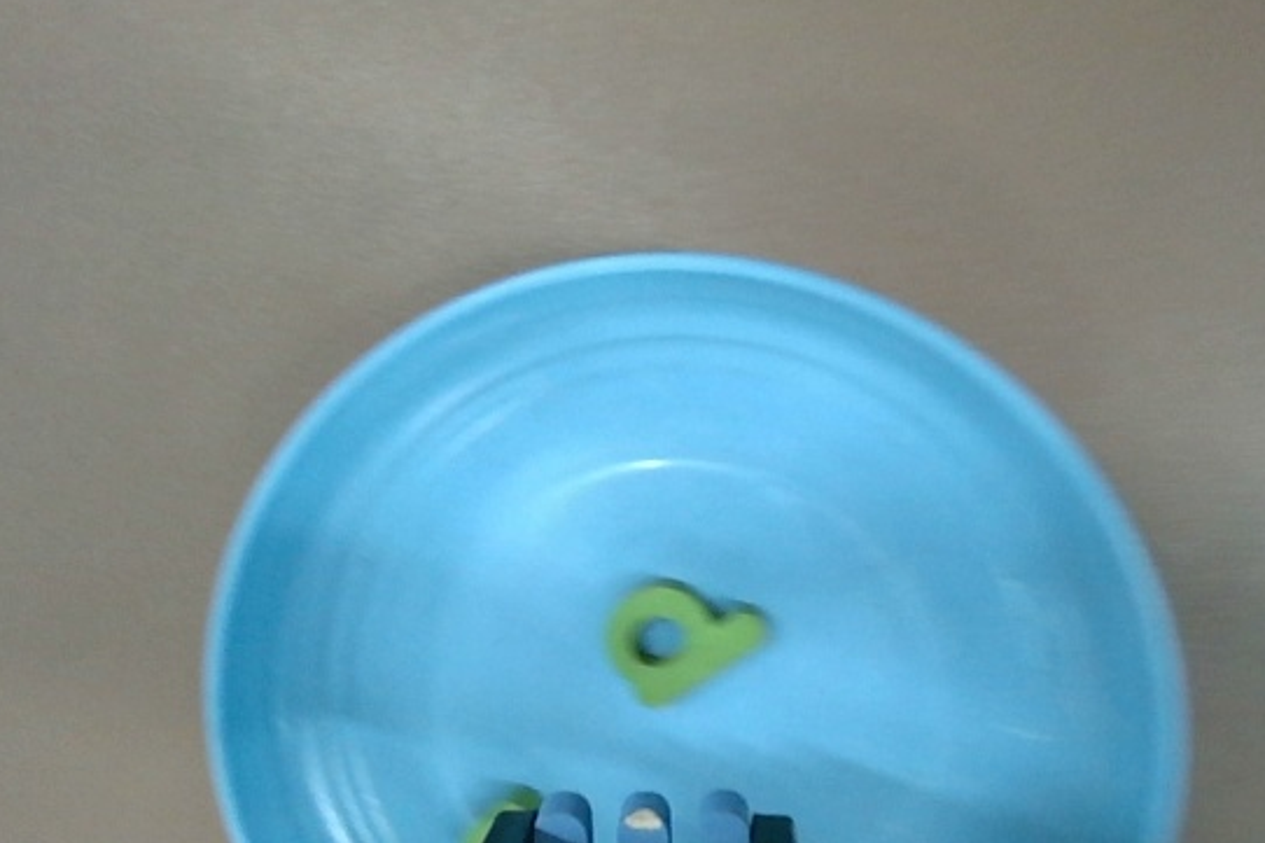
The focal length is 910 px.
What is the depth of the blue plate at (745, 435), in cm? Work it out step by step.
True span ≈ 18.8 cm
Edge pixels: (218, 594), (1173, 636)
Span in pixels = sqrt((1173 - 218)^2 + (636 - 594)^2) = 956 px
Distance from the camera = focal length * true span / span in pixels = 910 * 18.8 / 956 = 17.9 cm
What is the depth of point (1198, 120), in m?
0.175
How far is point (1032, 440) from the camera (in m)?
0.165
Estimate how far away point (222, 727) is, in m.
0.192
